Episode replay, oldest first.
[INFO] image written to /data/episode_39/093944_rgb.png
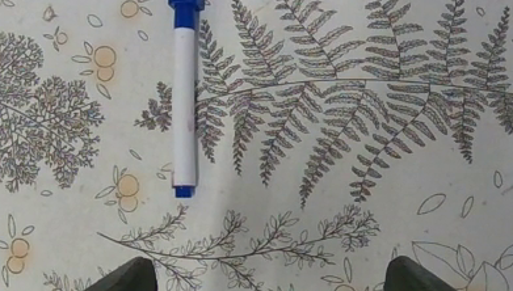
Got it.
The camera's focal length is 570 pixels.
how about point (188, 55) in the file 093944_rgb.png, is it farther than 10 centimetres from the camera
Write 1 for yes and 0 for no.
1
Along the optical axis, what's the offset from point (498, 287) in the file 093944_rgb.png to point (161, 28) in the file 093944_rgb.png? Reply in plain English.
The depth of point (161, 28) in the file 093944_rgb.png exceeds that of point (498, 287) in the file 093944_rgb.png by 5.1 centimetres.
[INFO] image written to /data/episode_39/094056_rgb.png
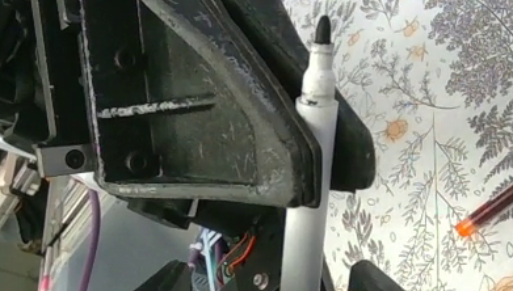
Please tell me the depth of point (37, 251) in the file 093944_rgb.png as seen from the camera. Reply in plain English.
The range from the camera to point (37, 251) in the file 093944_rgb.png is 25.8 centimetres.
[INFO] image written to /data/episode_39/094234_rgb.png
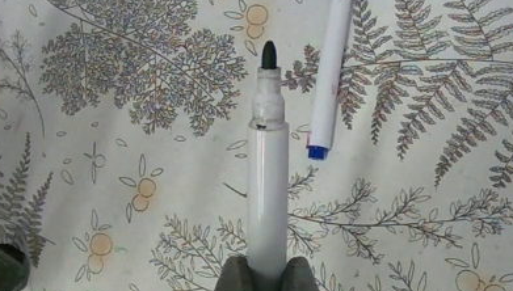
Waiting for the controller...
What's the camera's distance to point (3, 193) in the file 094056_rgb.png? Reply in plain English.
Seen from the camera, point (3, 193) in the file 094056_rgb.png lies at a depth of 135.2 centimetres.
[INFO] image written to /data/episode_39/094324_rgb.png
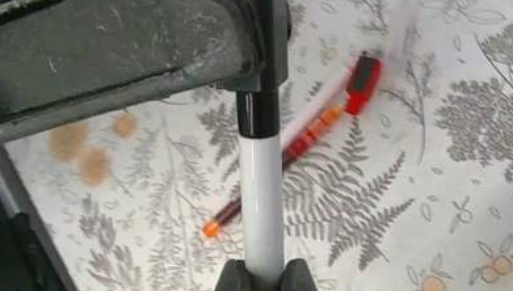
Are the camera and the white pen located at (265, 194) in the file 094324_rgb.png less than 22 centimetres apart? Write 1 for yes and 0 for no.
1
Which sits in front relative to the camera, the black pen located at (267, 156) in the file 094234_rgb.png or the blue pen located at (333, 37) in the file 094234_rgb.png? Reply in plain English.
Between the black pen located at (267, 156) in the file 094234_rgb.png and the blue pen located at (333, 37) in the file 094234_rgb.png, the lens is nearest to the black pen.
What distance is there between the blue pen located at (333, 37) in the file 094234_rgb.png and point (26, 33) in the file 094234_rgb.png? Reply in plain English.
The blue pen located at (333, 37) in the file 094234_rgb.png and point (26, 33) in the file 094234_rgb.png are 17.7 centimetres apart.
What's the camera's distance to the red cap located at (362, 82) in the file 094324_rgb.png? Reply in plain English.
The camera's distance to the red cap located at (362, 82) in the file 094324_rgb.png comes out to 33.3 centimetres.
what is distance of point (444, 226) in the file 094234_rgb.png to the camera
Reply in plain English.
The distance from the camera to point (444, 226) in the file 094234_rgb.png is 21.8 centimetres.
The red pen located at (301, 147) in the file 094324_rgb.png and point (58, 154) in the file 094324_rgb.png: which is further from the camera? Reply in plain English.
Comparing the red pen located at (301, 147) in the file 094324_rgb.png with point (58, 154) in the file 094324_rgb.png, the object at greater depth is point (58, 154) in the file 094324_rgb.png.
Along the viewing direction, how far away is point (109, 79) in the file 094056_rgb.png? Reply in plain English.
Point (109, 79) in the file 094056_rgb.png sits 16.5 centimetres from the camera.
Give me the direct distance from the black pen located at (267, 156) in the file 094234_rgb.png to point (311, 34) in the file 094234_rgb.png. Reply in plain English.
Straight-line distance, the black pen located at (267, 156) in the file 094234_rgb.png to point (311, 34) in the file 094234_rgb.png: 14.6 centimetres.
